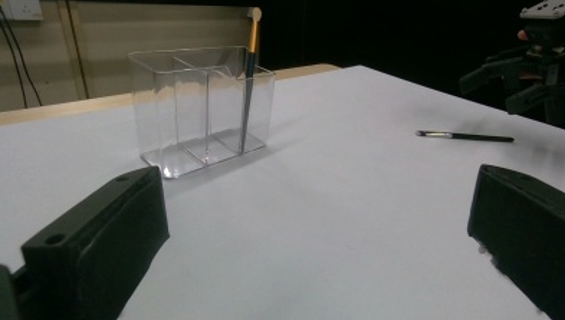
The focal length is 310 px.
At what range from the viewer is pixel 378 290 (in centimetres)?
21.4

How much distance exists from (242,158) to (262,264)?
143 mm

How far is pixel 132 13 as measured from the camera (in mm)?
1402

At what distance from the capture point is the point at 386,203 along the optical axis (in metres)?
0.30

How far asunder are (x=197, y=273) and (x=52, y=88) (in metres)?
1.45

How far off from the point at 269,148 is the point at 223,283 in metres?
0.19

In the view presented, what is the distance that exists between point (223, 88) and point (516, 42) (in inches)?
44.82

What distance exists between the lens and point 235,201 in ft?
0.91

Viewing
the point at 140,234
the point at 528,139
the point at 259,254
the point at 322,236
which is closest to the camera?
the point at 140,234

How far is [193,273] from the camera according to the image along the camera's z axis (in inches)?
8.20

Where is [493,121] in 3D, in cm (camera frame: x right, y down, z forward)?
(36.4, -6.7, 52.8)

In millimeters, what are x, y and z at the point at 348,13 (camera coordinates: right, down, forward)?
(308, -685, 1440)

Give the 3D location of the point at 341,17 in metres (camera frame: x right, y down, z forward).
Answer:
(0.282, -0.681, 1.478)

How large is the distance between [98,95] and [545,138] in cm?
161.5

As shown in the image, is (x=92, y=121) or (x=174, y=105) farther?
(x=92, y=121)

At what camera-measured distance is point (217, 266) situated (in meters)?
0.22

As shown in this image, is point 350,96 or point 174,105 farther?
point 350,96

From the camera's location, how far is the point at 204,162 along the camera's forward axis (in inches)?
12.17

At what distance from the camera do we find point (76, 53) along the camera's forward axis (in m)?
1.29

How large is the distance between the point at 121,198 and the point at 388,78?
71.0cm

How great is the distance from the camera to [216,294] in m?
0.20

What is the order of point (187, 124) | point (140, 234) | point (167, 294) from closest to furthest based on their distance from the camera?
1. point (140, 234)
2. point (167, 294)
3. point (187, 124)
